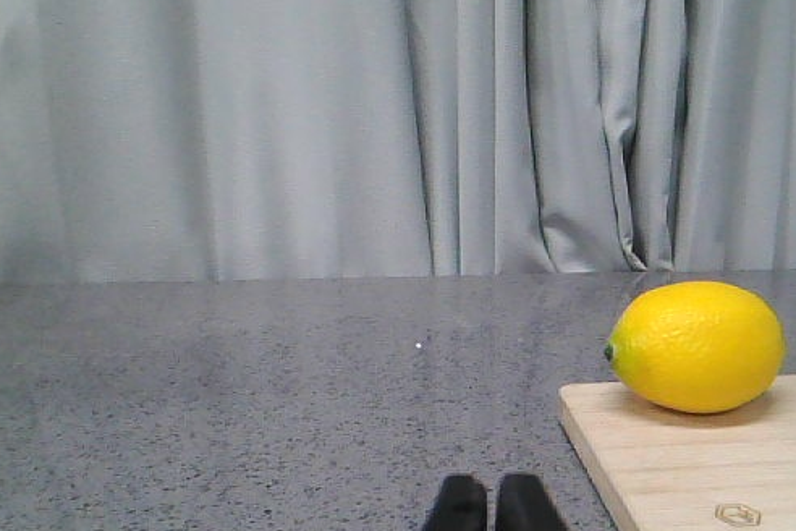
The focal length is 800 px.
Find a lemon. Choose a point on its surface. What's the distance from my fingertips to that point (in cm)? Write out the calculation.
Where the fingertips would meet: pixel (490, 530), depth ≈ 11.6 cm
Lemon: pixel (698, 345), depth ≈ 36.6 cm
Ahead = object depth − fingertip depth = 36.6 − 11.6 = 25.0 cm
Right of the fingertips ≈ 9.4 cm
Down from the fingertips ≈ -1.4 cm
Distance = √(ahead² + right² + down²) = √(25.0² + 9.4² + (-1.4)²) = 26.7 cm
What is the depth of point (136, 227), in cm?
70.4
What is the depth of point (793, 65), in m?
0.77
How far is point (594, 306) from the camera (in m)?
0.65
